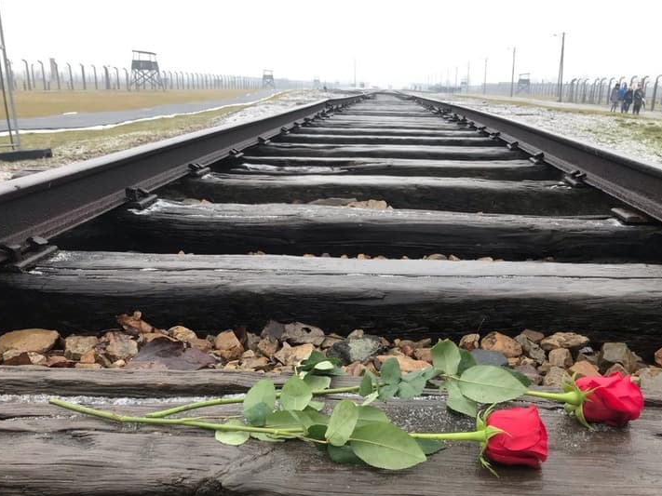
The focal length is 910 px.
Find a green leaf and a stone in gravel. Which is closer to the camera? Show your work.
Green leaf: pixel (385, 447), depth: about 82.1 cm
Stone in gravel: pixel (27, 341), depth: about 101.7 cm
Depths: 82.1 < 101.7
Closer to the camera: green leaf
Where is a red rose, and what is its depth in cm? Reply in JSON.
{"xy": [611, 399], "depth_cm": 83.7}
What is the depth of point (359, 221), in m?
1.214
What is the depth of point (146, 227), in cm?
122.7
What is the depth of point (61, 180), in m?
1.160
